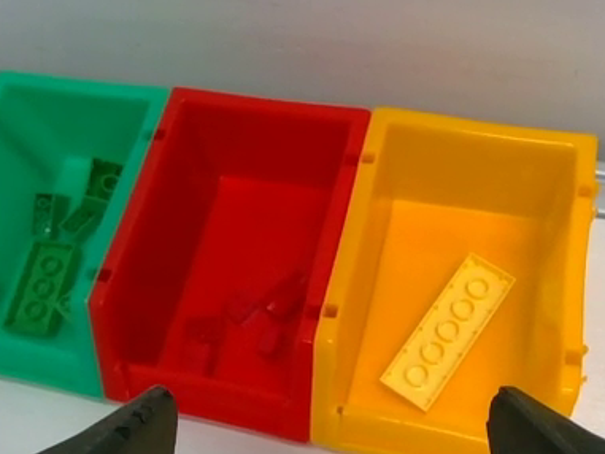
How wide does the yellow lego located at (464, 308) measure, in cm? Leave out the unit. 3.1
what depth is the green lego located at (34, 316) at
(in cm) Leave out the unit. 39.6
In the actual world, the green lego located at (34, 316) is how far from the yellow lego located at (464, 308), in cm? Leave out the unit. 27.0
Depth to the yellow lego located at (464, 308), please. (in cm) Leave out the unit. 36.4
